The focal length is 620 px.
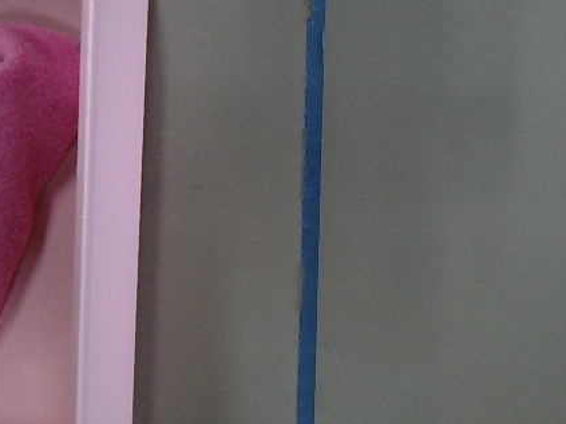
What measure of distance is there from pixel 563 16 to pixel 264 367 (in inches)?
10.08

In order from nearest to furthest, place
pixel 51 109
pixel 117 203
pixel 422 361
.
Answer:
pixel 117 203, pixel 51 109, pixel 422 361

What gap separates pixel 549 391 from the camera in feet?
1.113

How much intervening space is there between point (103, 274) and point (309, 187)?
12.0 cm

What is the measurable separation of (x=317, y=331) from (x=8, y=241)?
170 millimetres

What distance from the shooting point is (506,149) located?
0.335m

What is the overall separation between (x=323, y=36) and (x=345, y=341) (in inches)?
6.68

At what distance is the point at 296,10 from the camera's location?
33.8 cm

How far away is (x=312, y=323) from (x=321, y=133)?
10.6 centimetres

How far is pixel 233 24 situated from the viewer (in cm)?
34.1

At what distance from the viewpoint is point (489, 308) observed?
1.114 ft

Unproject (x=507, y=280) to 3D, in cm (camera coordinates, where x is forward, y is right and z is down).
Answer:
(33.8, 12.6, 3.8)

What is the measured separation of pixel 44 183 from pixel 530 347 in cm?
28.2

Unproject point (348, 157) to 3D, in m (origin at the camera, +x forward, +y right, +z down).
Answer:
(0.341, 0.036, -0.030)

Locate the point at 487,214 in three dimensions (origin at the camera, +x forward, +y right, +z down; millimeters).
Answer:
(337, 114, 1)

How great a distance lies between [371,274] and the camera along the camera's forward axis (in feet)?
1.126

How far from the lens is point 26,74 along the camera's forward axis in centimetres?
30.9

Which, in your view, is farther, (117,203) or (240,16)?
(240,16)

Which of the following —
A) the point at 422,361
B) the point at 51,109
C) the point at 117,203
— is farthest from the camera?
the point at 422,361

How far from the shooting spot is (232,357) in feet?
1.150

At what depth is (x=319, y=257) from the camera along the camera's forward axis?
1.131ft

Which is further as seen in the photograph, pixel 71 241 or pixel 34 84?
pixel 71 241

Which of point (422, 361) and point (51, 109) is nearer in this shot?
point (51, 109)
